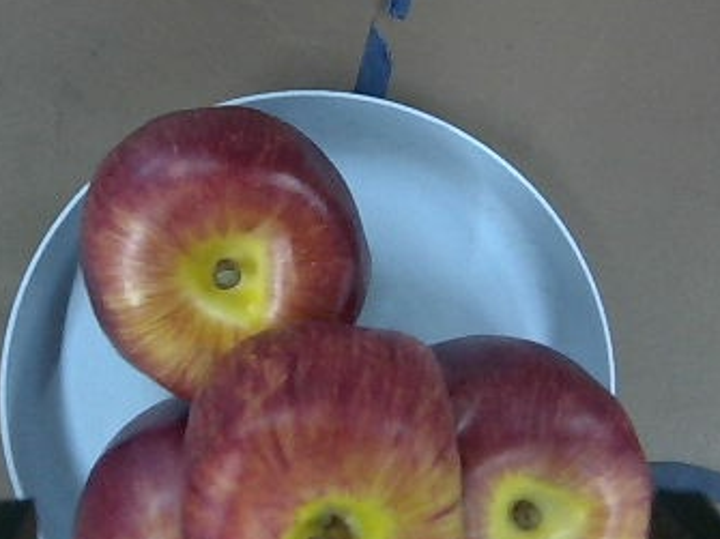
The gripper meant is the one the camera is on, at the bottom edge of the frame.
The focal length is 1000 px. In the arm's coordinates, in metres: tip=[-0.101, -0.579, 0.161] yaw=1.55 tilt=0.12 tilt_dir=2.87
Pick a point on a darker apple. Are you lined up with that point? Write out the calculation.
Darker apple: pixel (224, 235)
Where the gripper would land: (324, 470)
Error right in the image ~ -0.019 m
Error up in the image ~ 0.043 m
Image right, in the arm's axes = (cos(yaw), sin(yaw)) = (cos(1.55), sin(1.55)) = (0.021, 1.000)
Image up, in the arm's axes = (-sin(yaw), cos(yaw)) = (-1.000, 0.021)
Move = error right * image right + error up * image up = -0.019 * (0.021, 1.000) + 0.043 * (-1.000, 0.021) = (-0.043, -0.018) m
New position = tip + move = (-0.101, -0.579) + (-0.043, -0.018) = (-0.144, -0.597) m
Length of the move = sqrt((-0.043)**2 + (-0.018)**2) = 0.047 m
Lined up (within 0.02 m)? 0.047 >= 0.02, so no
